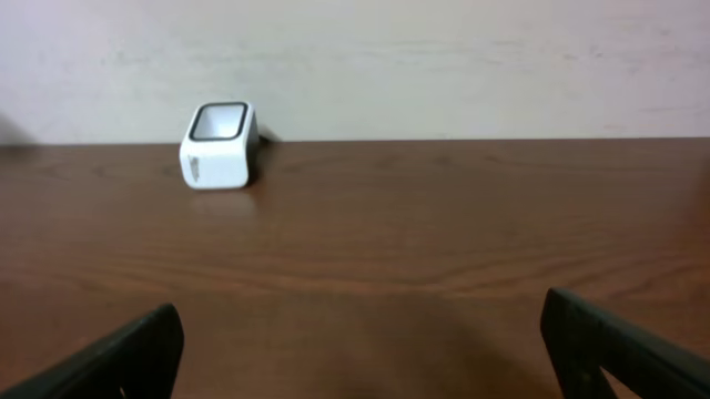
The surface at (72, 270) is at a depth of 358 millimeters.
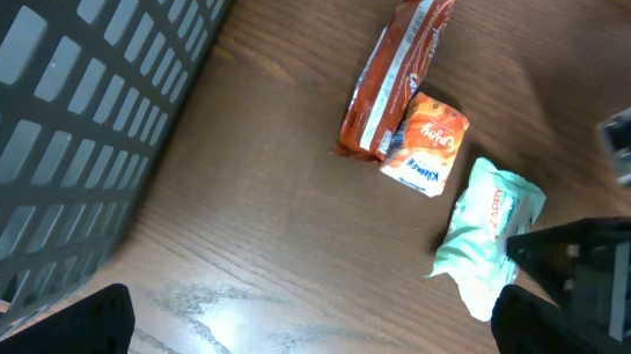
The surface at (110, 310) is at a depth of 87 millimeters.
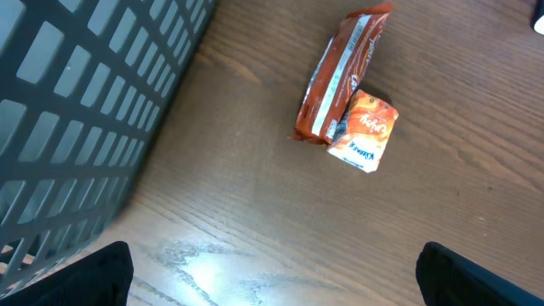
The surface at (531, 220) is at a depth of 333 millimeters.
